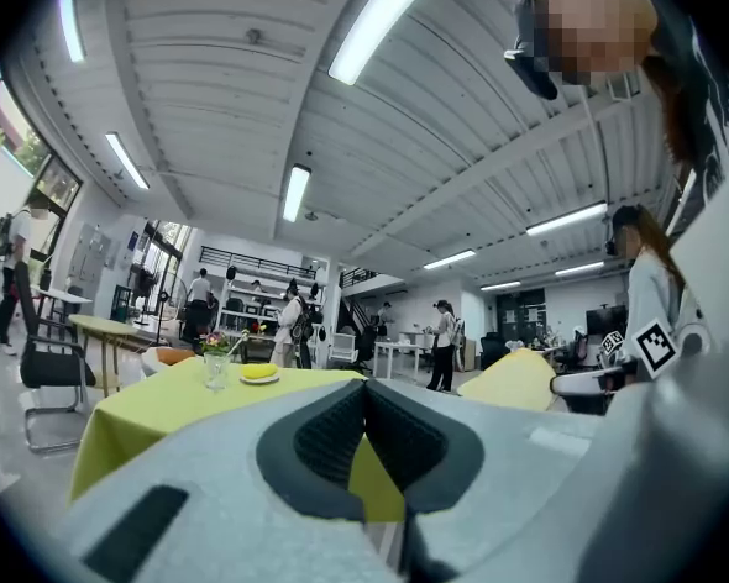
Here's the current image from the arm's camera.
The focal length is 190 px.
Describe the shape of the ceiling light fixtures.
Long, narrow rectangles
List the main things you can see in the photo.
A gripper, a table with a yellow-green tablecloth, flowers in a glass vase, a yellow item on a plate, chairs, ceiling lights and several people are in view.
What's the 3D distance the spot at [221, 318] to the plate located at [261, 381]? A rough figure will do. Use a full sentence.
The spot at [221, 318] and the plate located at [261, 381] sit about 11 feet from each other.
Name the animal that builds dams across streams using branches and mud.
The beaver builds dams from branches and mud.
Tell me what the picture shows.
A wide-angle view past a gripper shows a large indoor workspace with a cloth-covered table, chairs, long ceiling lights and several people standing around.
